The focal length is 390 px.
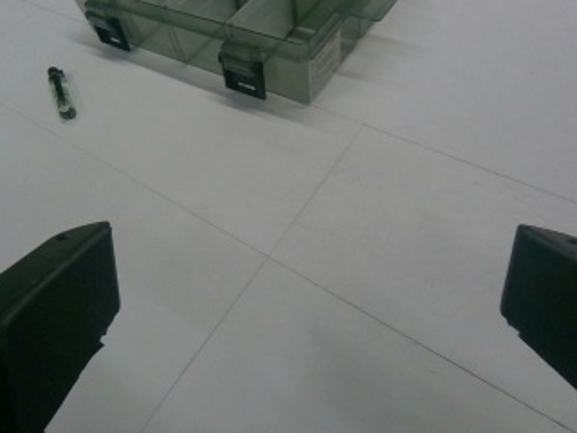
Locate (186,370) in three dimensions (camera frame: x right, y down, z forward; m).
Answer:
(-0.042, 0.063, 0.158)

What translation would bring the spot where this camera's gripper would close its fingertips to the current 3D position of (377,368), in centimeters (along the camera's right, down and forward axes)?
(3.0, 5.2, 4.0)

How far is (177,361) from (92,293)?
94 mm

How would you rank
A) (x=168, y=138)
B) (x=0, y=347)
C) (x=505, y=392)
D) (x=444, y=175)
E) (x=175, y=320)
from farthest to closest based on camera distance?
(x=168, y=138)
(x=444, y=175)
(x=175, y=320)
(x=505, y=392)
(x=0, y=347)

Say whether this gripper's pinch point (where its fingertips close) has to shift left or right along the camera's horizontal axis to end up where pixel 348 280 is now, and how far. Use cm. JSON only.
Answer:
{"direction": "right", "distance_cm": 2.2}

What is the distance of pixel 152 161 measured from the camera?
0.719ft

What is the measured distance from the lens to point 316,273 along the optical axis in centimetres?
17.5

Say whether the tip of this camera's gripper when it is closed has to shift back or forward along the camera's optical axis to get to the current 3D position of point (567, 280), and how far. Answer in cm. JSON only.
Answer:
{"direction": "back", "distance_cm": 3.7}

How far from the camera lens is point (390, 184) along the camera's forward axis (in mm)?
196

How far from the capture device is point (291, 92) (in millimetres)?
224

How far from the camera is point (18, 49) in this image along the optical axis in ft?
0.963

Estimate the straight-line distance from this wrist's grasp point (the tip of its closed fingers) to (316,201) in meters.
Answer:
0.084

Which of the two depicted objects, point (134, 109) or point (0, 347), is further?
point (134, 109)

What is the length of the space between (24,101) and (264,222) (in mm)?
200

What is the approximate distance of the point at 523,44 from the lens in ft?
0.784

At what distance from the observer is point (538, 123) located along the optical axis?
206 millimetres

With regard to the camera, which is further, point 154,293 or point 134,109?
point 134,109

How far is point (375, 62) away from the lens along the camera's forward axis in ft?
0.798

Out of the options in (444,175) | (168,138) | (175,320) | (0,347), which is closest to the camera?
(0,347)

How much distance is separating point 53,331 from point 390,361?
12.5 cm

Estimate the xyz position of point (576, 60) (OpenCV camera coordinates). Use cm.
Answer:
(16.3, -8.8, 22.8)

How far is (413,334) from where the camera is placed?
0.518 feet

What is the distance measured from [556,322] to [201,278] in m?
0.137

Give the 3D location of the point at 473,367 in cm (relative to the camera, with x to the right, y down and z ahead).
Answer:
(6.9, 5.7, 15.0)

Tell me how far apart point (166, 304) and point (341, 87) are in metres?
0.157

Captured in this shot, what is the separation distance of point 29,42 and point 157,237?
0.227 meters
